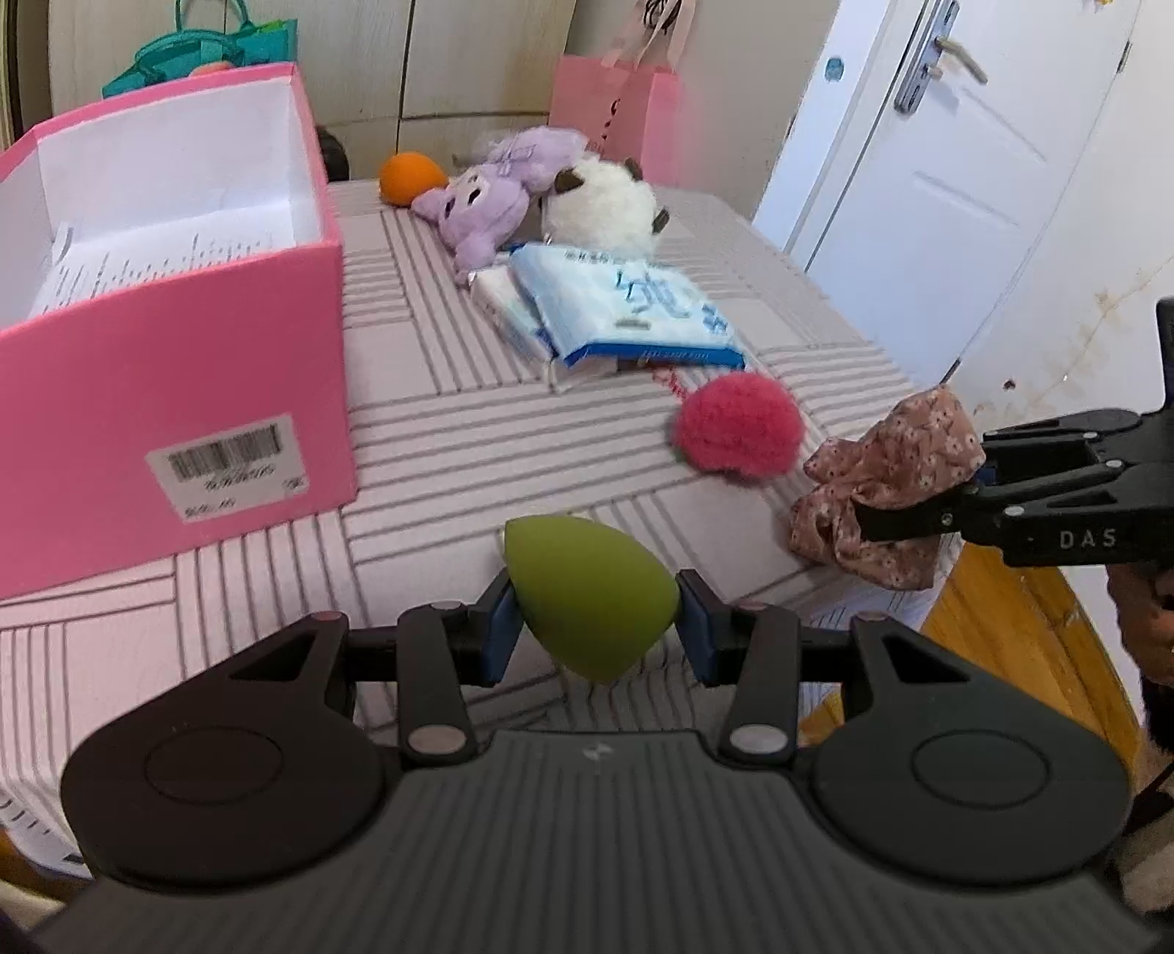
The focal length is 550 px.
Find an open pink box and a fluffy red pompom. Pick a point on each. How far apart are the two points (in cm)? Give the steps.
Open pink box: pixel (177, 412), depth ≈ 12.0 cm
Fluffy red pompom: pixel (738, 430), depth ≈ 23.6 cm
Gap in the image plane ≈ 17.9 cm
Depth gap = 23.6 - 12.0 = 11.6 cm
Straight-line distance = √(gap in the image plane² + depth gap²) = √(17.9² + 11.6²) = 21.3 cm
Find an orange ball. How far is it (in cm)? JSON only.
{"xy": [408, 177], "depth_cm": 33.5}
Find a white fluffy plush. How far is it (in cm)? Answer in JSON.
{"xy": [602, 206], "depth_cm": 29.8}
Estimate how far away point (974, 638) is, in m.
1.034
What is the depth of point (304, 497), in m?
0.176
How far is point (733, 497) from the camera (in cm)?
24.8
